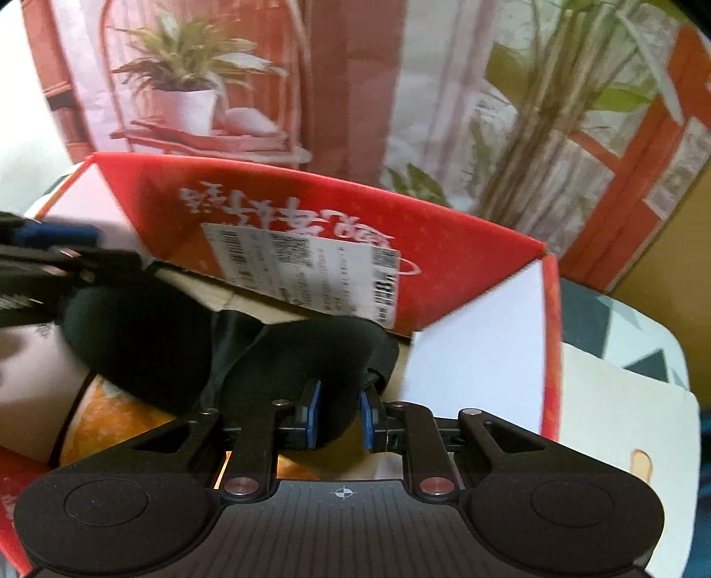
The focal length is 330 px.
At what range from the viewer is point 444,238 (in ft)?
0.493

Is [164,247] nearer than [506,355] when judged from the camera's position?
No

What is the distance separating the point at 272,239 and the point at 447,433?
146mm

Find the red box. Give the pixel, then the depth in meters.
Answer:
[445,249], 0.155 meters

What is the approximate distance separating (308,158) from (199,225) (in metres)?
0.291

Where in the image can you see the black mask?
(178, 338)

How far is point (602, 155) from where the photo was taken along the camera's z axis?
0.256 meters

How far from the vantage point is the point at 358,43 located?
27.5cm

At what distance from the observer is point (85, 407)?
0.634 ft

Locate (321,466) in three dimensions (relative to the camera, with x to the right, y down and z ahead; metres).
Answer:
(-0.012, 0.095, 0.187)

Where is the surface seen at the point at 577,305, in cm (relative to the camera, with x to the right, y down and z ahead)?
(24.8, -0.5, 28.4)

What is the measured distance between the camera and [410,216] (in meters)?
0.146

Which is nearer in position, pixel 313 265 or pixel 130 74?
pixel 313 265

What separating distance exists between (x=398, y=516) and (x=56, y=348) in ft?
0.816

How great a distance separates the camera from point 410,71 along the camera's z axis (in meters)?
0.287

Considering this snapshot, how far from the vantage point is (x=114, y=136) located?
50.1 centimetres

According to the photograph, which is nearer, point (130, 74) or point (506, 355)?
point (506, 355)

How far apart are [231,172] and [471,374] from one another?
0.529 ft

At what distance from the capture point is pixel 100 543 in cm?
3.2
